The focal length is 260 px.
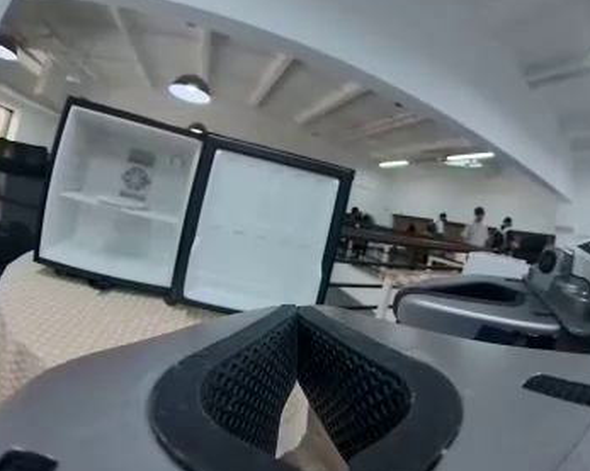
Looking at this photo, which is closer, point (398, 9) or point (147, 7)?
point (147, 7)

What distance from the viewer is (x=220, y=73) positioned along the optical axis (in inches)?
158.94

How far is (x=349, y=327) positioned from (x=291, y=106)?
541.2 cm

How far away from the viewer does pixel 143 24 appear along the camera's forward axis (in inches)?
107.12

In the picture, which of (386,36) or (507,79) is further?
(507,79)

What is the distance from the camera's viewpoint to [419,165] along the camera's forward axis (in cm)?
526.9

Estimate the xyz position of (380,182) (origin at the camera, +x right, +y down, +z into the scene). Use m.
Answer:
(1.831, -1.089, 5.282)

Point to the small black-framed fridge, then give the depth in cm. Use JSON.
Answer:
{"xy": [128, 164], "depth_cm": 74.6}

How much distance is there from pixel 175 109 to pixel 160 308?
5.042 m

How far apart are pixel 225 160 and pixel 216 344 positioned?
1.983 feet

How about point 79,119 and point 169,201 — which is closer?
point 79,119

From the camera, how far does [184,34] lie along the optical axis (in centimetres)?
299.7

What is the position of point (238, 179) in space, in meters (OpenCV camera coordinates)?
(-0.144, -0.141, 0.637)

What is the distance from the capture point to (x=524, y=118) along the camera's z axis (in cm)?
255.6

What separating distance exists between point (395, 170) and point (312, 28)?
4418mm

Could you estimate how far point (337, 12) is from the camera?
1.438 m

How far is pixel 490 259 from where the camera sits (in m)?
1.154

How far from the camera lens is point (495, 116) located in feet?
7.504

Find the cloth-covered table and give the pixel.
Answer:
(63,322)
